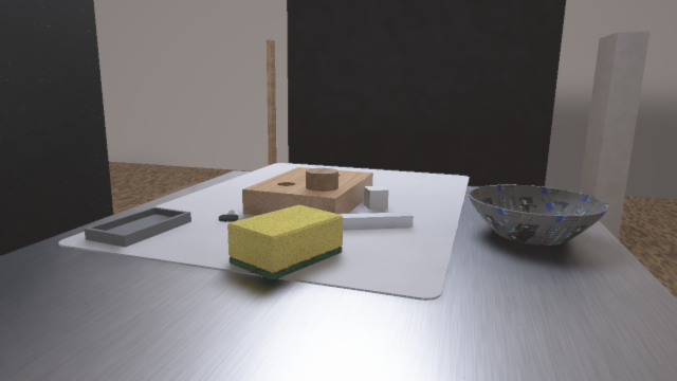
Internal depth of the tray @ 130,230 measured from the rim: 0.8 centimeters
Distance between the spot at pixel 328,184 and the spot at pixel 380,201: 8.2 centimeters
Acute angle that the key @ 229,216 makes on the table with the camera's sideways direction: 87 degrees
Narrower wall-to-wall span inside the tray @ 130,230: 4.7 centimeters
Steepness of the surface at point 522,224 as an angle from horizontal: 52 degrees
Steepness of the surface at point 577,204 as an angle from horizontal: 55 degrees
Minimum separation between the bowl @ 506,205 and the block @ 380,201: 10.8 centimeters
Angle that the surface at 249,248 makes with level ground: 90 degrees
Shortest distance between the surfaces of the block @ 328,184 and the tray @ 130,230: 6.5 centimeters
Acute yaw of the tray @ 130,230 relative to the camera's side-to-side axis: 67 degrees
